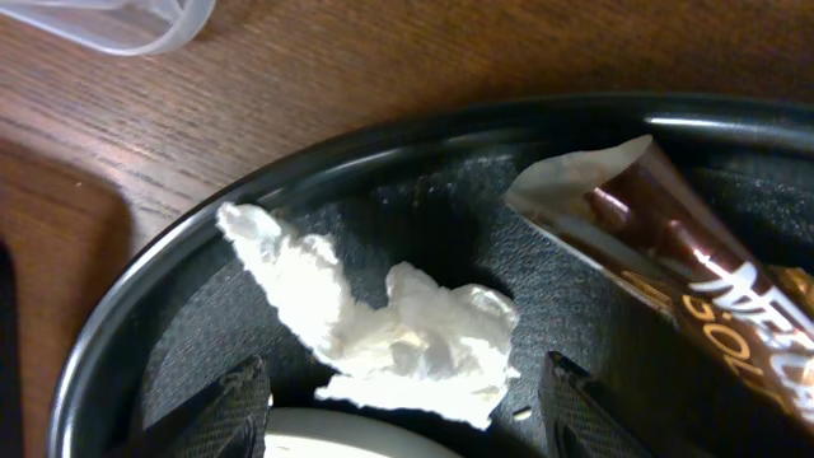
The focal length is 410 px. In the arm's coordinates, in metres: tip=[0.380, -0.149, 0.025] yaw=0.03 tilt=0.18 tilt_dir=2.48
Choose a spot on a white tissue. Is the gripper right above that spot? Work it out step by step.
White tissue: at (416, 351)
Spot straight below the gripper: (404, 375)
Error right in the image ≈ 0.003 m
Error up in the image ≈ 0.012 m
Image right, in the arm's axes = (cos(yaw), sin(yaw)) = (cos(0.03), sin(0.03)) = (1.000, 0.030)
Image up, in the arm's axes = (-sin(yaw), cos(yaw)) = (-0.030, 1.000)
Move = error right · image right + error up · image up = 0.003 · (1.000, 0.030) + 0.012 · (-0.030, 1.000) = (0.003, 0.012) m
Goal = tip + move = (0.380, -0.149) + (0.003, 0.012) = (0.383, -0.137) m
Length of the move = √(0.003² + 0.012²) = 0.012 m
Lined up (within 0.02 m)? 0.012 < 0.02, so yes
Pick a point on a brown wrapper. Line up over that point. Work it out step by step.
Brown wrapper: at (608, 199)
Spot straight below the gripper: (404, 375)
Error right in the image ≈ 0.034 m
Error up in the image ≈ 0.046 m
Image right, in the arm's axes = (cos(yaw), sin(yaw)) = (cos(0.03), sin(0.03)) = (1.000, 0.030)
Image up, in the arm's axes = (-sin(yaw), cos(yaw)) = (-0.030, 1.000)
Move = error right · image right + error up · image up = 0.034 · (1.000, 0.030) + 0.046 · (-0.030, 1.000) = (0.033, 0.047) m
Goal = tip + move = (0.380, -0.149) + (0.033, 0.047) = (0.413, -0.102) m
Length of the move = √(0.033² + 0.047²) = 0.057 m
Lined up before the move (within 0.02 m)? 0.057 ≥ 0.02, so no
